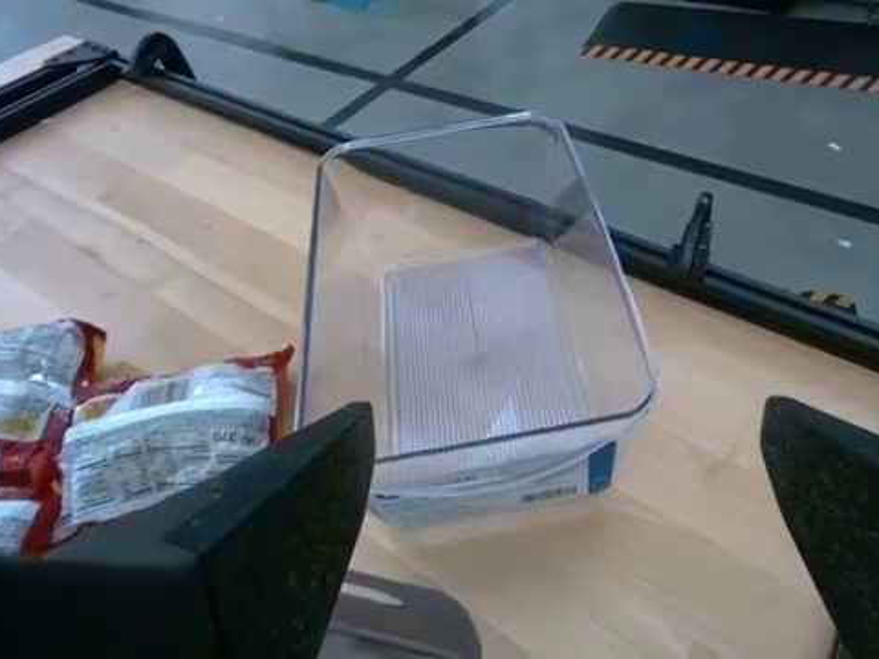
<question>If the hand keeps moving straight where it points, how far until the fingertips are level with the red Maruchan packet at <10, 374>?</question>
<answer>23cm</answer>
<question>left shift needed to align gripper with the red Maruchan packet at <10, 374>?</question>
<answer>yes</answer>
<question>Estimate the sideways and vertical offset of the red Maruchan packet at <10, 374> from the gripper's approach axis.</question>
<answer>32cm to the left, then 10cm down</answer>
